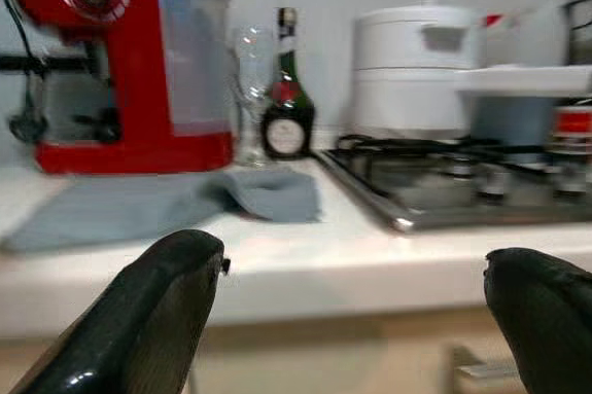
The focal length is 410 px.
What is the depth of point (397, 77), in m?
0.556
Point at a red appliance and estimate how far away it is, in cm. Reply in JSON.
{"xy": [128, 68], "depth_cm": 52.1}
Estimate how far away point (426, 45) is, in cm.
53.7
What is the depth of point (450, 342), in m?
0.295
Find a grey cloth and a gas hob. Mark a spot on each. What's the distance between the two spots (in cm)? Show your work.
Grey cloth: pixel (168, 206), depth ≈ 35.9 cm
Gas hob: pixel (478, 191), depth ≈ 35.0 cm
Difference in the image plane ≈ 26.7 cm
Depth difference = 35.9 − 35.0 = 0.9 cm
Distance = √(difference in the image plane² + depth difference²) = √(26.7² + 0.9²) = 26.7 cm
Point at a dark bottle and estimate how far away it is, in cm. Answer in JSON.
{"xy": [285, 100], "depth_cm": 66.2}
